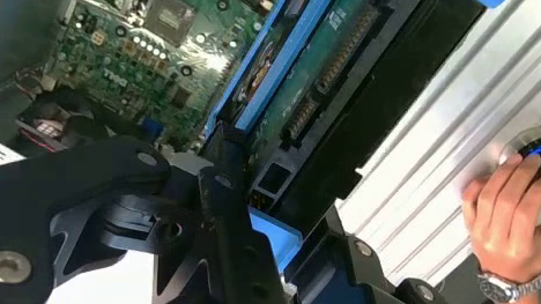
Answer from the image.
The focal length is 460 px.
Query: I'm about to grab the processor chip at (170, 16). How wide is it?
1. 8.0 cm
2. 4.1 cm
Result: 2
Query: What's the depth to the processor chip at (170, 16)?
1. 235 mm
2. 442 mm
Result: 2
